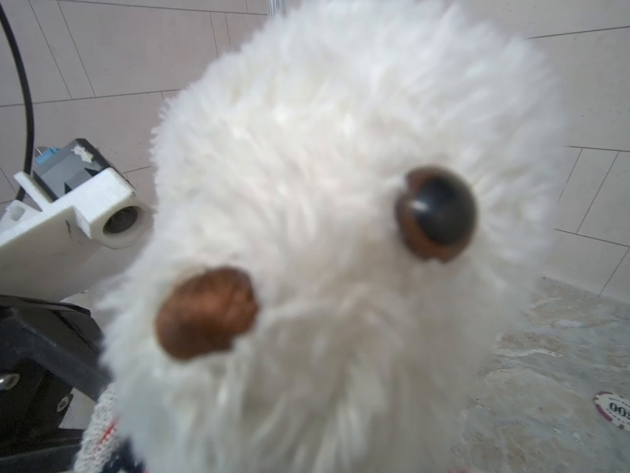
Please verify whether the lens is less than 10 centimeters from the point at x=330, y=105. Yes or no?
Yes.

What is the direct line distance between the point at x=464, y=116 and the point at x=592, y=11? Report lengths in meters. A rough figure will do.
Around 0.51 meters.

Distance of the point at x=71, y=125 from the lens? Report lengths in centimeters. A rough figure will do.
Around 48 centimeters.

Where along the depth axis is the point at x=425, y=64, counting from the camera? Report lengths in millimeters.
Around 61 millimeters.

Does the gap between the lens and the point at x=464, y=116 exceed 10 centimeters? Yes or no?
No.

